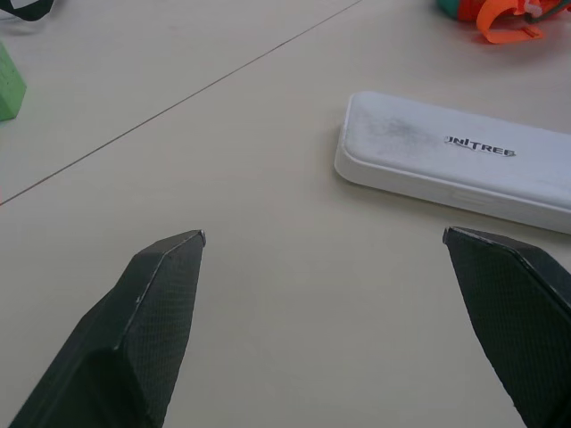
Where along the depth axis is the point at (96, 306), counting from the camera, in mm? 63 millimetres
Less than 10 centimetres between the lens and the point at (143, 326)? yes
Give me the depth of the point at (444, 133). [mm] 227 millimetres
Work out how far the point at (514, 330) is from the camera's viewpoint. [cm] 7.1 centimetres
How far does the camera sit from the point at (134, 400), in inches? 2.4 inches
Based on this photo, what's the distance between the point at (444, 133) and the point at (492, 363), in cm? 18.2 centimetres
